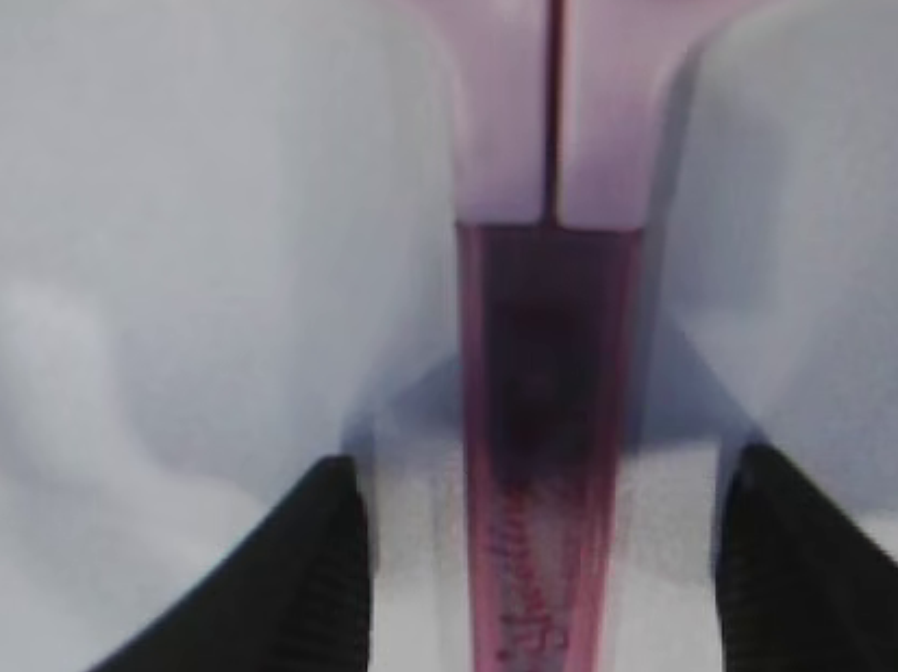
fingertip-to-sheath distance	0.5 in.
